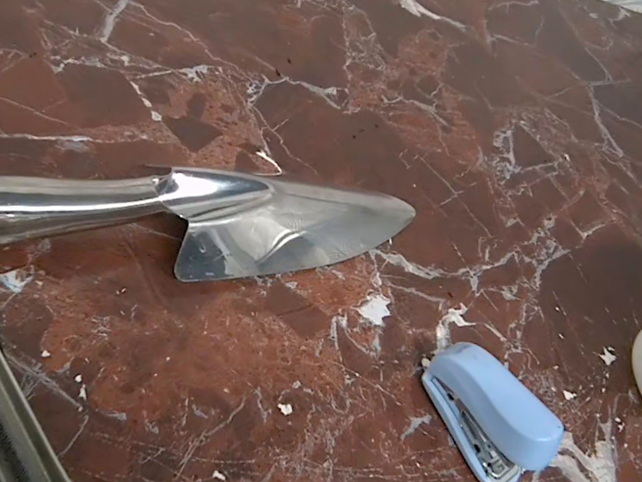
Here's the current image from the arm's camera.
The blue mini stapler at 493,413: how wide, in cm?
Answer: Approximately 4.0 centimeters.
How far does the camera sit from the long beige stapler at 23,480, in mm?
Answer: It's about 186 millimeters away.
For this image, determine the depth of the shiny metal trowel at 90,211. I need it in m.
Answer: Estimated at 0.245 meters.
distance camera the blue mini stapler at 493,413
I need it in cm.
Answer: 26.2 centimeters.
